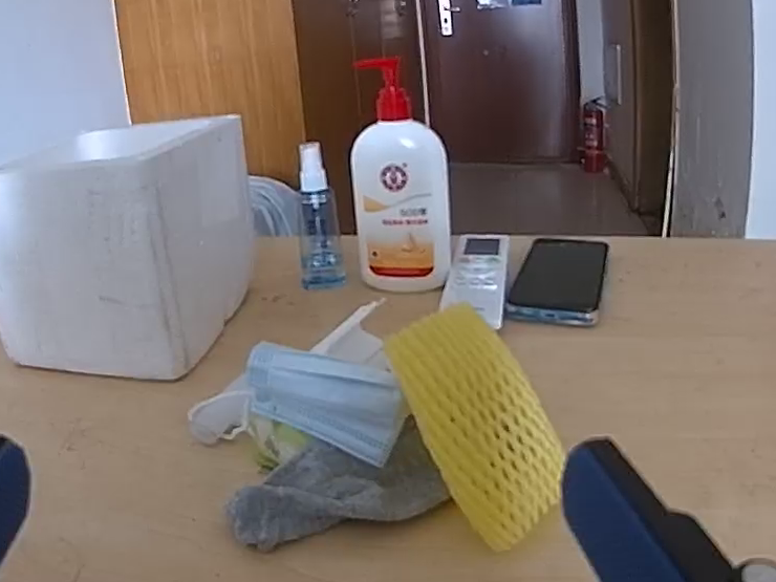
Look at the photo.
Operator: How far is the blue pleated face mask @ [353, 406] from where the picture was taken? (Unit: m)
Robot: 0.31 m
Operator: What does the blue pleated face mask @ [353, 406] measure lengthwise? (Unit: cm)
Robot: 9 cm
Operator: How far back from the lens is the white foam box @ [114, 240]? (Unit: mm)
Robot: 418 mm
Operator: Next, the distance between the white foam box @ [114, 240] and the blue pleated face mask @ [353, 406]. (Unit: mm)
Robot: 202 mm
